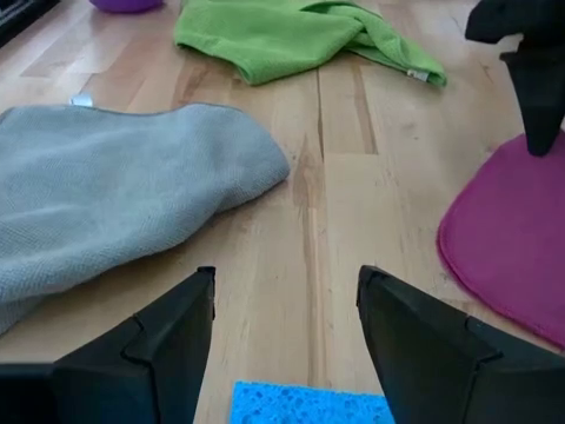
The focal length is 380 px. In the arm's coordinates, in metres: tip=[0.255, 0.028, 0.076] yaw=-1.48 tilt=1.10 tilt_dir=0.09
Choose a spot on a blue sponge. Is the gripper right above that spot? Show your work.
Blue sponge: pixel (310, 404)
Spot straight below the gripper: (277, 384)
Error right in the image ≈ 0.013 m
Error up in the image ≈ -0.008 m
Image right, in the arm's axes = (cos(yaw), sin(yaw)) = (cos(-1.48), sin(-1.48)) = (0.091, -0.996)
Image up, in the arm's axes = (-sin(yaw), cos(yaw)) = (0.996, 0.091)
Move = error right · image right + error up · image up = 0.013 · (0.091, -0.996) + (-0.008) · (0.996, 0.091) = (-0.007, -0.014) m
New position = tip + move = (0.255, 0.028) + (-0.007, -0.014) = (0.248, 0.014) m
Distance to move = √((-0.007)² + (-0.014)²) = 0.016 m
Lined up (within 0.02 m)? 0.016 < 0.02, so yes
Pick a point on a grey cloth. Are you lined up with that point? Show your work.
Grey cloth: pixel (75, 224)
Spot straight below the gripper: (277, 384)
Error right in the image ≈ -0.115 m
Error up in the image ≈ 0.090 m
Image right, in the arm's axes = (cos(yaw), sin(yaw)) = (cos(-1.48), sin(-1.48)) = (0.091, -0.996)
Image up, in the arm's axes = (-sin(yaw), cos(yaw)) = (0.996, 0.091)
Move = error right · image right + error up · image up = -0.115 · (0.091, -0.996) + 0.090 · (0.996, 0.091) = (0.079, 0.123) m
New position = tip + move = (0.255, 0.028) + (0.079, 0.123) = (0.334, 0.151) m
Distance to move = √(0.079² + 0.123²) = 0.146 m
Lined up (within 0.02 m)? 0.146 ≥ 0.02, so no
